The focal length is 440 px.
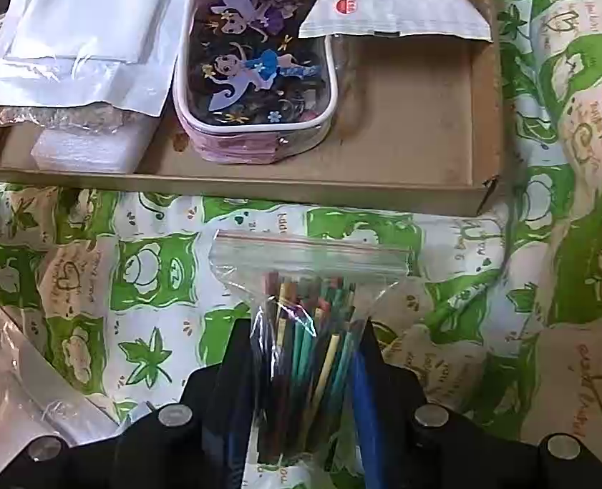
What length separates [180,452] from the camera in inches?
2.80

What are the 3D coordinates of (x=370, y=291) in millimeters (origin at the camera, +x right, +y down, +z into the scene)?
(18, 12, 111)

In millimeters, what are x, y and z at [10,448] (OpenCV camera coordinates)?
(-142, 103, 165)

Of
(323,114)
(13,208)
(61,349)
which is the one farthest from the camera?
(13,208)

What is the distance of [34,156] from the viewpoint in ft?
0.655

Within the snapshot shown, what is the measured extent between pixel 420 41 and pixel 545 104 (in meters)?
0.068

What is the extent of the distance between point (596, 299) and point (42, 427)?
0.731 ft

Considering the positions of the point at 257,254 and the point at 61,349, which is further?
the point at 61,349

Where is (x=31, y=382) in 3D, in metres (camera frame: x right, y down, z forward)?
(-0.132, 0.070, 0.180)

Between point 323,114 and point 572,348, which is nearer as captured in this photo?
point 572,348

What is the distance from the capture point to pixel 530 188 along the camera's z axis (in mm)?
155

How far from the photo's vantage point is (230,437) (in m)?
0.074

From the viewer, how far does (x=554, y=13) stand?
15.4 centimetres

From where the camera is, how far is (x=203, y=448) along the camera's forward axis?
2.85 inches

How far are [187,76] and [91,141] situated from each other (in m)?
0.061

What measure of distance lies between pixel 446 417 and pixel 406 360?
0.073 metres

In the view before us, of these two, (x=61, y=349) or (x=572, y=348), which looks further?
(x=61, y=349)

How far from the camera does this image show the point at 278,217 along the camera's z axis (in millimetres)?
178

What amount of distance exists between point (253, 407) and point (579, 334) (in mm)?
85

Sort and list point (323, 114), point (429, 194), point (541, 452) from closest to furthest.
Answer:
1. point (541, 452)
2. point (429, 194)
3. point (323, 114)

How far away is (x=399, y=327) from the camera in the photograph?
0.154 metres

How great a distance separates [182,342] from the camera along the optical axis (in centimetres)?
17.2

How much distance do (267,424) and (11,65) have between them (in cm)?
20.9
